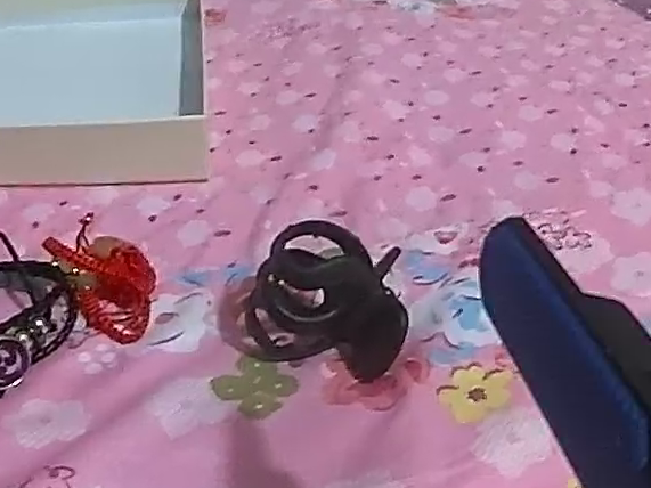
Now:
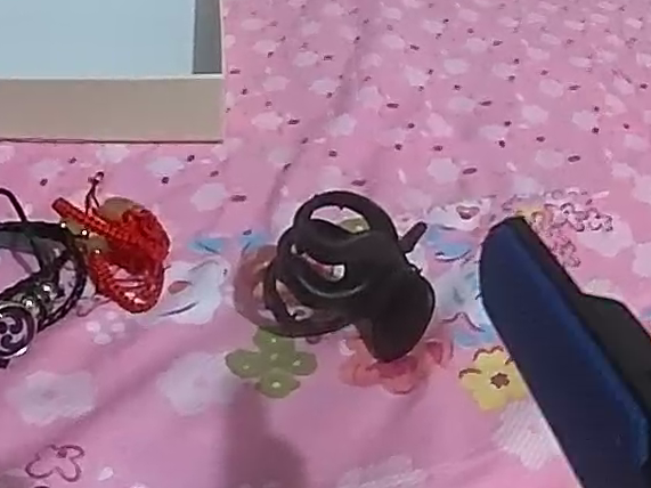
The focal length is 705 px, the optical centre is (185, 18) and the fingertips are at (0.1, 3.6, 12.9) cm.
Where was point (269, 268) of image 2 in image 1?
[251, 298]
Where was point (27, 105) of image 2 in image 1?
[19, 151]
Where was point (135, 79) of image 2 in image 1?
[122, 122]
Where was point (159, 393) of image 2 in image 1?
[147, 416]
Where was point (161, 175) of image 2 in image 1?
[148, 214]
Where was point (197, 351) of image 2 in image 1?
[184, 377]
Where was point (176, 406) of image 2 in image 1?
[164, 427]
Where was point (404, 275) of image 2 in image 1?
[379, 299]
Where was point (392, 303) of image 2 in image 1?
[368, 326]
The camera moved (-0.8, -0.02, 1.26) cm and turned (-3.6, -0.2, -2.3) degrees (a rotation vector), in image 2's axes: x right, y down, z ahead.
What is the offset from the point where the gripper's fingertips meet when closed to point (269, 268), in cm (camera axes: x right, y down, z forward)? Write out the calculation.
Same point in image 1: (251, 298)
Lens distortion: noticeable, but triangulation still works here
Without the rotation = (251, 298) rotated by (3.6, 0.2, 2.3) degrees = (242, 250)
Parallax in x = 242 - 269 = -27 px
Pixels from centre = 242 - 185 = 57 px
Depth = (focal length * move right - pixels from centre * move ahead) / parallax = (705 * (-0.8) - 57 * 1.26) / (-27) = (-564 - 71.82) / (-27) = -635.82 / (-27) = 23.5 cm
Right of the camera: about 3.0 cm
Down from the camera: about 8.9 cm
From the fingertips = (right, down, depth) - fingertips = (3.0, 8.9, 23.5) - (0.1, 3.6, 12.9) = (2.9, 5.3, 10.6) cm
If I closed now, would that point be between the fingertips? no
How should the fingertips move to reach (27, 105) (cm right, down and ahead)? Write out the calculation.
Same point in image 1: (19, 151)
Lens distortion: small
Without the rotation = (19, 151) rotated by (3.6, 0.2, 2.3) degrees = (19, 99)
Parallax in x = 19 - 27 = -8 px, too small to triangulate
Estimated depth: about 31.1 cm
Right of the camera: about -7.1 cm
Down from the camera: about 4.0 cm
From the fingertips = (right, down, depth) - fingertips = (-7.1, 4.0, 31.1) - (0.1, 3.6, 12.9) = (-7.2, 0.4, 18.2) cm
If I closed now, would that point be between the fingertips? no
